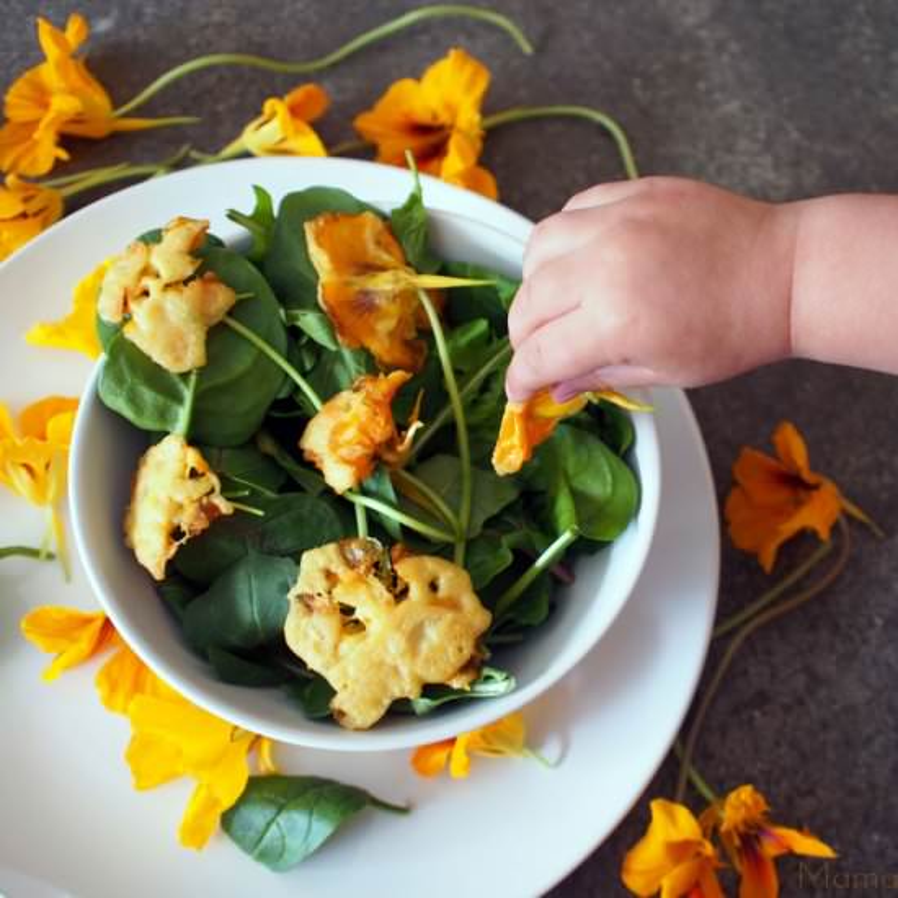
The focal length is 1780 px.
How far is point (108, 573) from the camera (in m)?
0.433
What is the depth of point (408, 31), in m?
0.610
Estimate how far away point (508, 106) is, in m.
0.607
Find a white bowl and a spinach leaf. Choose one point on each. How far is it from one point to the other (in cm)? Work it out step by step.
White bowl: pixel (271, 709), depth ≈ 43.5 cm
Spinach leaf: pixel (221, 376), depth ≈ 44.2 cm
Difference in the image plane ≈ 8.3 cm
Depth difference = 44.2 - 43.5 = 0.7 cm
Total distance = √(difference in the image plane² + depth difference²) = √(8.3² + 0.7²) = 8.3 cm
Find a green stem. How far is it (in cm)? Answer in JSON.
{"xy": [332, 56], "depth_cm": 60.0}
